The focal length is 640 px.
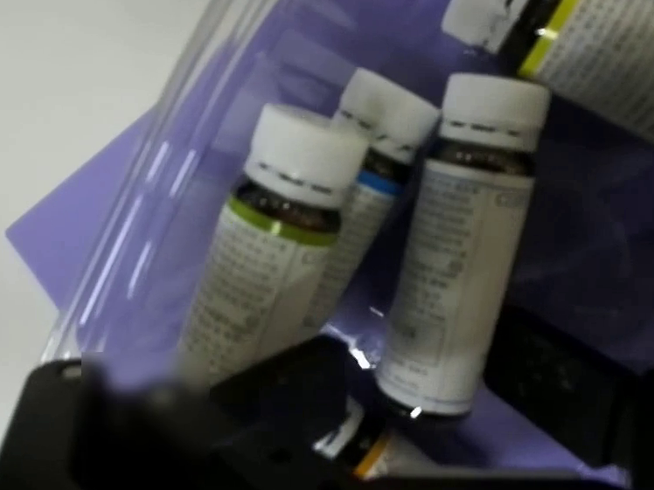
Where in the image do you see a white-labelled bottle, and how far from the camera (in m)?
[455,283], 0.134 m

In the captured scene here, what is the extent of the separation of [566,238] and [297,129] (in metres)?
0.08

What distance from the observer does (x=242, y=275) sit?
0.12m

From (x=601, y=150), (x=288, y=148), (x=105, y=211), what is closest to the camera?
(x=288, y=148)

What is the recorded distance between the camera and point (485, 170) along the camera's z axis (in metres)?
0.13

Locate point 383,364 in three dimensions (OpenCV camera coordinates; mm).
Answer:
(13, 27, 146)

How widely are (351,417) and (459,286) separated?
0.04 meters

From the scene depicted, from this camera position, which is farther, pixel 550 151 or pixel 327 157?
pixel 550 151

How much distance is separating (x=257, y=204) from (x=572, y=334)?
0.295 feet

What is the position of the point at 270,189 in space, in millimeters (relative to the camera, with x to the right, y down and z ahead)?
(-10, -10, 118)

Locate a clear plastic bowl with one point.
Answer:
[149,196]

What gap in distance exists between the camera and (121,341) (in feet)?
0.62

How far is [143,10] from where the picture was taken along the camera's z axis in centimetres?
17.0

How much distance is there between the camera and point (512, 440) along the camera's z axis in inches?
6.67

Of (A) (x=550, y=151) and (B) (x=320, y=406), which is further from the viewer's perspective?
(A) (x=550, y=151)

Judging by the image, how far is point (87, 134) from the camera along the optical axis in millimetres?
179

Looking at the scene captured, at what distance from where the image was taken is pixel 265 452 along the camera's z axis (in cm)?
9.0

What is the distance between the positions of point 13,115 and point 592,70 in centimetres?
15.2

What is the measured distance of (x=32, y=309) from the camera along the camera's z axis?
19.1cm
